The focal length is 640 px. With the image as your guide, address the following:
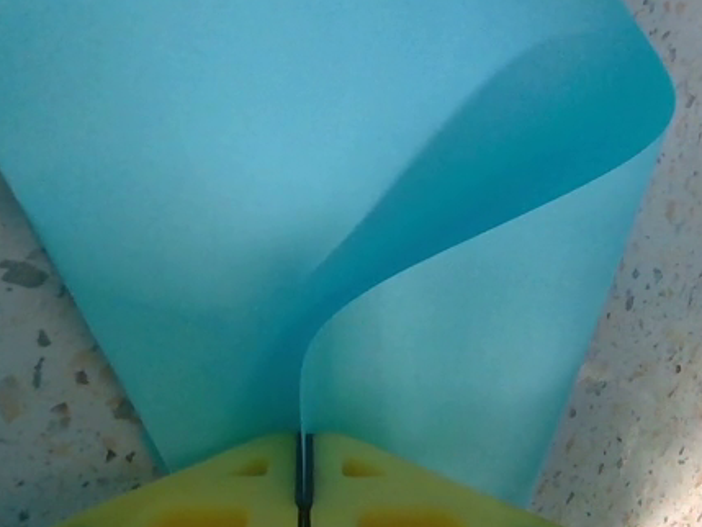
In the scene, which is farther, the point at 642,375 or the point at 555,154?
the point at 642,375

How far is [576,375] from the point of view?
0.131 meters

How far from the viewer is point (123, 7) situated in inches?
2.72

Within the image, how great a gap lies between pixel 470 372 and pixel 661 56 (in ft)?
0.239

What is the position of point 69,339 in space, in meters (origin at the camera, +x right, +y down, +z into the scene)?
(-0.034, 0.009, 0.074)

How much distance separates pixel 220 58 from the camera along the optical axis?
0.252ft

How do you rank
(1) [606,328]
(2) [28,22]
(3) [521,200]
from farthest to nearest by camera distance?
1. (1) [606,328]
2. (3) [521,200]
3. (2) [28,22]

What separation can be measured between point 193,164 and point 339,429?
0.046m

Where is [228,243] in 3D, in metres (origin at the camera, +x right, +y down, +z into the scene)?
(-0.016, -0.003, 0.082)

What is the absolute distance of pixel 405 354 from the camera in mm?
102

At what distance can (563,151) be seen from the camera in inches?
4.53

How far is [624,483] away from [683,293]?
0.044 meters

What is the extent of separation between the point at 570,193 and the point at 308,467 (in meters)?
0.070

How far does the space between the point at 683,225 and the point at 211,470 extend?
0.114 m

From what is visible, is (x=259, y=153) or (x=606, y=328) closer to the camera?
(x=259, y=153)

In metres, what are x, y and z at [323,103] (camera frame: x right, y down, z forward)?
(-0.004, -0.022, 0.086)

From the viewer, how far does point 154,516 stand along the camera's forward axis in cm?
6.7

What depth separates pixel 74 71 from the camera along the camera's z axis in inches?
2.65

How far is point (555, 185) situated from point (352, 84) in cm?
4.6

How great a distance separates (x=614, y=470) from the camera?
0.145 metres

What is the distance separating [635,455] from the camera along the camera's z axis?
0.486 ft

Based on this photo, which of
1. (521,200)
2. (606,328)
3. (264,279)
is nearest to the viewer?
(264,279)

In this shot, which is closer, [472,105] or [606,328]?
[472,105]
